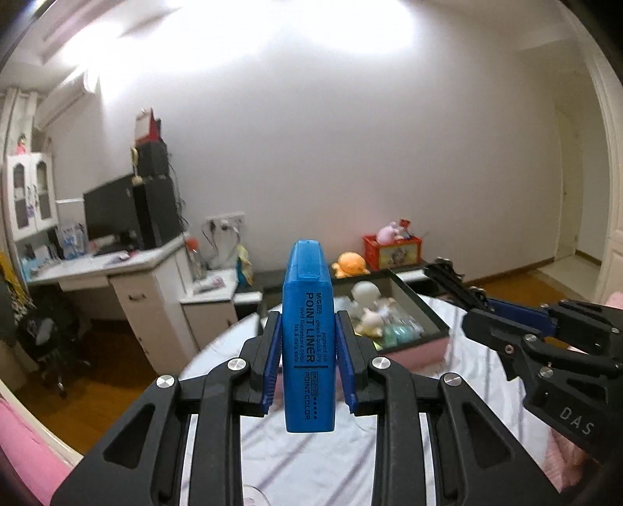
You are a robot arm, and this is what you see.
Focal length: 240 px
**Question:** is the spot at [431, 215] closer than 10 feet to the camera
(yes/no)
**Answer:** yes

**Question:** How far away does the spot at [367, 110] sit from the point where this was shot (feet)? Round it. Leave out the unit.
**Answer:** 4

**Question:** Find the depth of the spot at [192, 187]. Measure in feet. Round it. Leave out the unit.
**Answer:** 4

**Question:** Does the spot at [156, 337] lie beyond 6.1 feet of the camera? (yes/no)
**Answer:** no

**Question:** Report the depth value at the spot at [475, 85]. Measure in feet. Round it. Leave out the unit.
**Answer:** 4

**Question:** Check whether the distance from the camera to the spot at [252, 65] exceeds 2 feet. (yes/no)
**Answer:** yes

